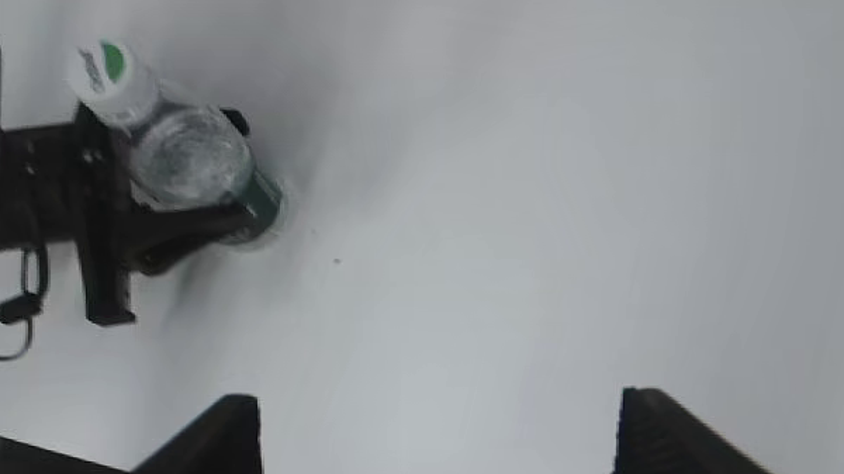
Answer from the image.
the white cap located at 109,79 lateral offset from the gripper axis	5.6 inches to the left.
hand-cam up/down offset from the tool axis to the white cap located at 109,79	1.4 inches up.
fingertips to the bottle located at 189,158	11.6 inches.
measured depth of the white cap located at 109,79	12.1 inches.
